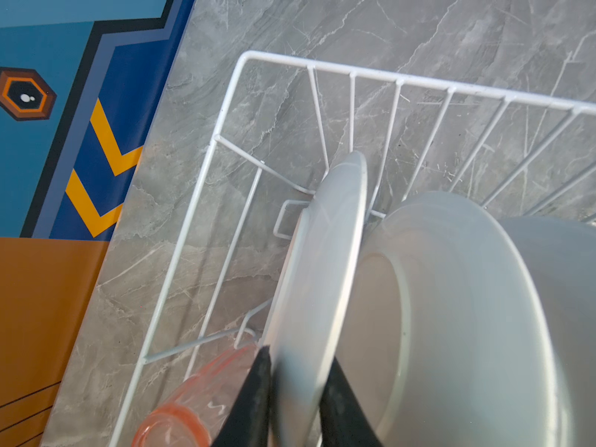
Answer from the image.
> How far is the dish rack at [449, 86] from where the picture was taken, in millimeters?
126 mm
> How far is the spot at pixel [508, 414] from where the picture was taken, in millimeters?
70 mm
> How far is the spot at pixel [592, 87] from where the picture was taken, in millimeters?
202 mm
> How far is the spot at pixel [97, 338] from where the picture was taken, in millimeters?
322 mm
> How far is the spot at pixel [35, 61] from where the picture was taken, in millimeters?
234 mm
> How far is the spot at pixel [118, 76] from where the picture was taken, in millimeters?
301 mm
